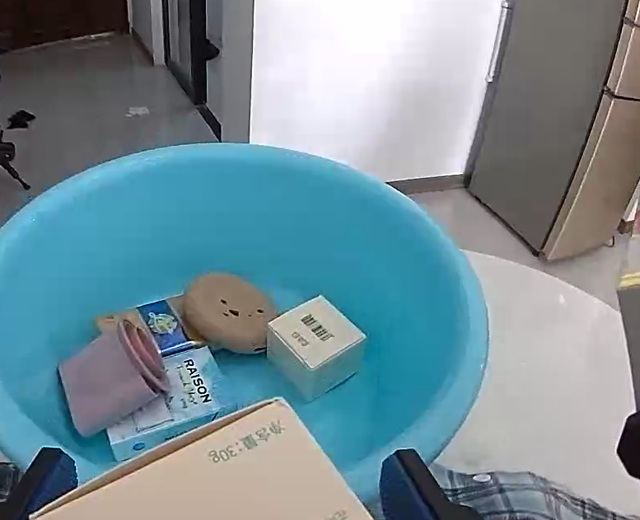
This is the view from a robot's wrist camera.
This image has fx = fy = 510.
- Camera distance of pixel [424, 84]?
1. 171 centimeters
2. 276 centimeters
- 1
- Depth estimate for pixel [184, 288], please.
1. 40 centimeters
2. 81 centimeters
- 1
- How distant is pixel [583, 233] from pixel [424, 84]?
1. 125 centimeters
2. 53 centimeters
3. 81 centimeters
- 3
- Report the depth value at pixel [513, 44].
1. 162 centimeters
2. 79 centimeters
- 1
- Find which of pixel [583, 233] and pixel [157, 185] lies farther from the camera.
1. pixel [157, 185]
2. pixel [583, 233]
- 2
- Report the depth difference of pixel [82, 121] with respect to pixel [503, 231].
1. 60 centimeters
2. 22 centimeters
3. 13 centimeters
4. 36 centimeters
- 4
